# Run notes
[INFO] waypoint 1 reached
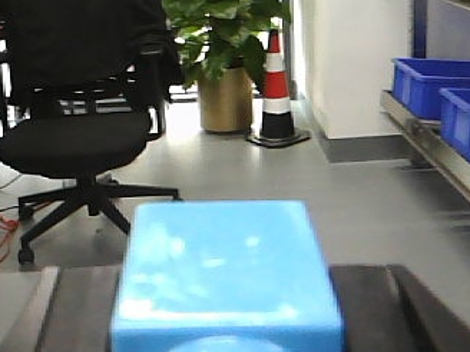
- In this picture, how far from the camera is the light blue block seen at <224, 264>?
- ~9.5 centimetres
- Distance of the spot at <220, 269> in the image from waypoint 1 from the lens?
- ~9.4 centimetres
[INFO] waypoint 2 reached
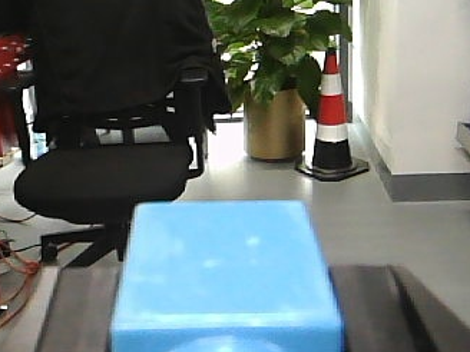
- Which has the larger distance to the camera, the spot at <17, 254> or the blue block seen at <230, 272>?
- the spot at <17, 254>
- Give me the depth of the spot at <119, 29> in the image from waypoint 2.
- ~220.0 centimetres
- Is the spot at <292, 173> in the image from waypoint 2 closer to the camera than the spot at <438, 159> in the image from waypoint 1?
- no
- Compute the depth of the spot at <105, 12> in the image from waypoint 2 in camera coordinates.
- ~219.1 centimetres
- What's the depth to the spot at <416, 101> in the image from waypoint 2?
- ~259.4 centimetres
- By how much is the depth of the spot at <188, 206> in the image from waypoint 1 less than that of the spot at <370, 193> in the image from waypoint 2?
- 268.8 centimetres
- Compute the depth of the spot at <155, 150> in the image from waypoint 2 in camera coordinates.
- ~221.3 centimetres
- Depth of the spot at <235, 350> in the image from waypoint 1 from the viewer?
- ~8.4 centimetres
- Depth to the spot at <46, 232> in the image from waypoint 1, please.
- ~260.5 centimetres
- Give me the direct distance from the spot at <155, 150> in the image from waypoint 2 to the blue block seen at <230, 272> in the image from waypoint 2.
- ~213.6 centimetres
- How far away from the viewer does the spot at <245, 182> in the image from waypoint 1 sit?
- ~291.3 centimetres
